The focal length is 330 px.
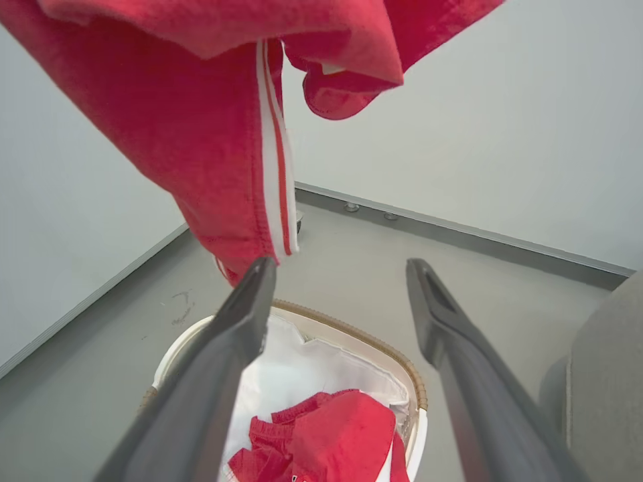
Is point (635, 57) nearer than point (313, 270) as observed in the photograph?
Yes

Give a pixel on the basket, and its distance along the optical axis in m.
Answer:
[370, 345], 0.412 m

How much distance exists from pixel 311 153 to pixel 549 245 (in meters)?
0.531

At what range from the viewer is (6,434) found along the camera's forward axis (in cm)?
48.9

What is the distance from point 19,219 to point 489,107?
0.732 meters

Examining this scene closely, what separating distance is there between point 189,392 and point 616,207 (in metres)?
0.700

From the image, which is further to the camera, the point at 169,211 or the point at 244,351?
the point at 169,211

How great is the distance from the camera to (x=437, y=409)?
47.7 cm

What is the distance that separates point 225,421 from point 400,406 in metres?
0.356

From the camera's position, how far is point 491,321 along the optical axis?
595 millimetres

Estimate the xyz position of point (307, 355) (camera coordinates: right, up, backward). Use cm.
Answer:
(-2.0, -16.4, -47.1)

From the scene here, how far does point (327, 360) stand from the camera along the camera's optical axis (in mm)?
459

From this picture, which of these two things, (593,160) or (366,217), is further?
(366,217)

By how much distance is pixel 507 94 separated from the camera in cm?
50.8

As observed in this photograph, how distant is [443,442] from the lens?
0.450 meters

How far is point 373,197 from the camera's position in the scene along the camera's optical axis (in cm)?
75.4

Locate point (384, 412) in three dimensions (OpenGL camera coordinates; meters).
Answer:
(0.065, -0.177, -0.336)

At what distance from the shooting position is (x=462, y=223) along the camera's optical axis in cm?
68.6

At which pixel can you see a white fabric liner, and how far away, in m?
(302,374), 0.475 m
